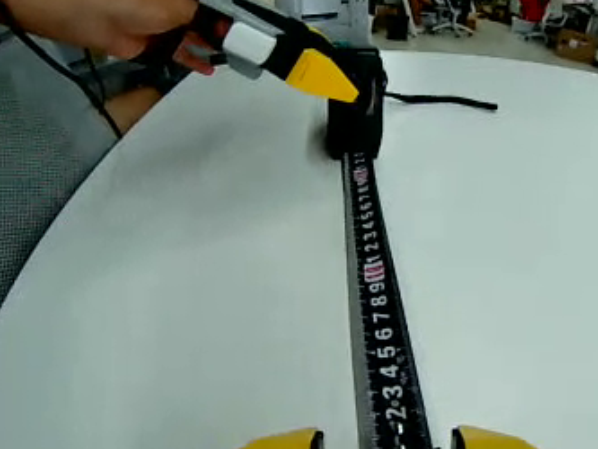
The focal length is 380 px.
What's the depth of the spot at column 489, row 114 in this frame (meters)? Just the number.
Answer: 0.363
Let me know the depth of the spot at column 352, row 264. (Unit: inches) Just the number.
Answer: 8.2
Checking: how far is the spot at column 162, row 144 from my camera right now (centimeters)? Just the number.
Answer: 38.2
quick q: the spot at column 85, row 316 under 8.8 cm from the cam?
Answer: no
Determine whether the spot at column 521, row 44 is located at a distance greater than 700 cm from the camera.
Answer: no
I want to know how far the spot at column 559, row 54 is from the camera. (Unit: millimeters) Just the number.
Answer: 3342
